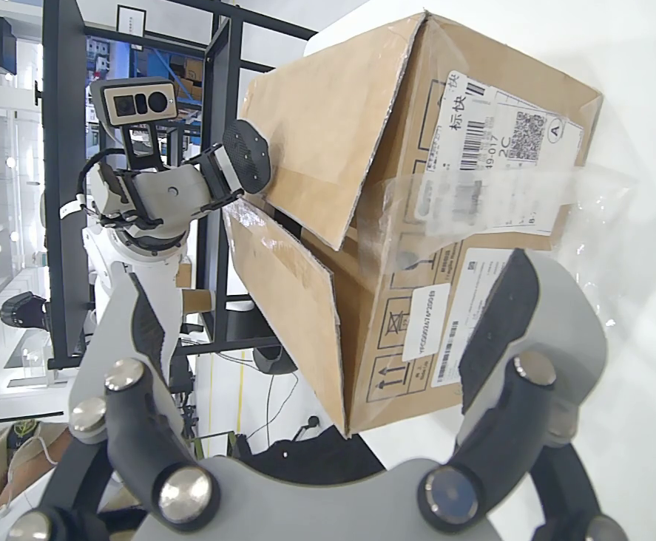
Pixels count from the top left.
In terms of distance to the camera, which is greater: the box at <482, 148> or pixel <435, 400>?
pixel <435, 400>
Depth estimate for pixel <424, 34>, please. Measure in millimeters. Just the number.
156
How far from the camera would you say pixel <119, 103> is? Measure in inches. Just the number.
11.4
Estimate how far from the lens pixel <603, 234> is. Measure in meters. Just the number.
0.239
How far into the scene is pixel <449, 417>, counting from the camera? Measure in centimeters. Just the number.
38.9
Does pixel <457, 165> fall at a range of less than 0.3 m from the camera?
Yes.
